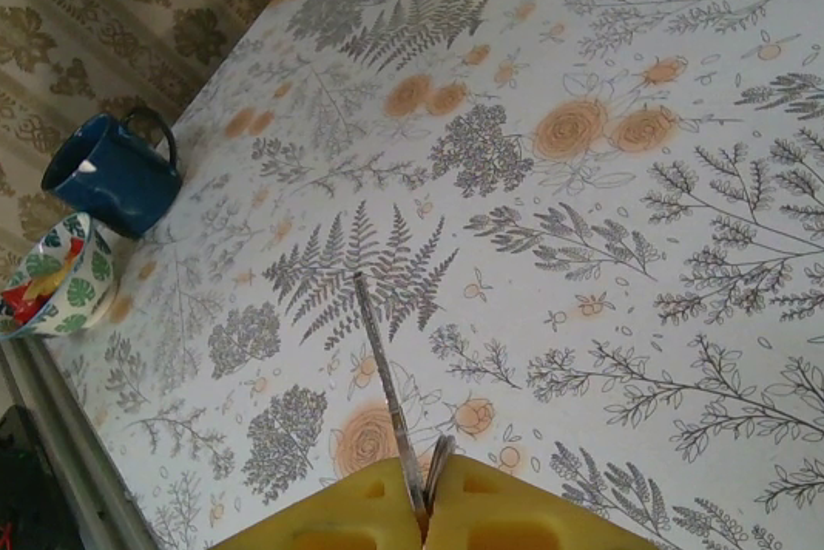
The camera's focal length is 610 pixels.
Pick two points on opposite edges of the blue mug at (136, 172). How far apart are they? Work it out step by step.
True span ≈ 11.1 cm
Edge pixels: (73, 135), (175, 196)
Apparent span = √((175 - 73)² + (196 - 135)²) = 119 px
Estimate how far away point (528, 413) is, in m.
0.25
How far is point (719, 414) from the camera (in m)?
0.21
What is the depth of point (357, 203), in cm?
39.8
